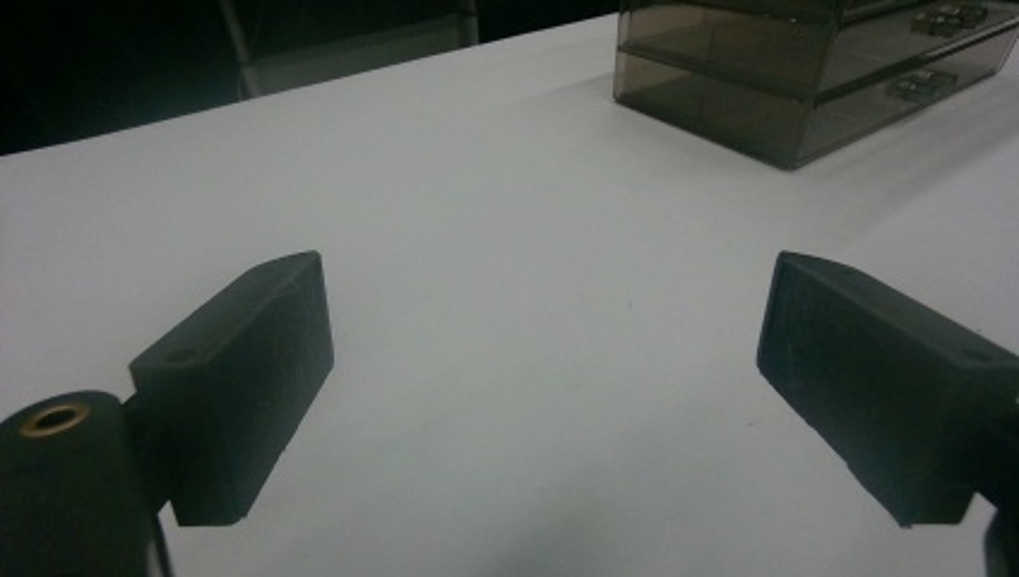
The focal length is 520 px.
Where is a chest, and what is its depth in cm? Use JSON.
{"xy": [815, 73], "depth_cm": 23.4}
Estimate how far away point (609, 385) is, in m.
0.160
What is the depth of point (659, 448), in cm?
14.3
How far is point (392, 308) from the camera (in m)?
0.193
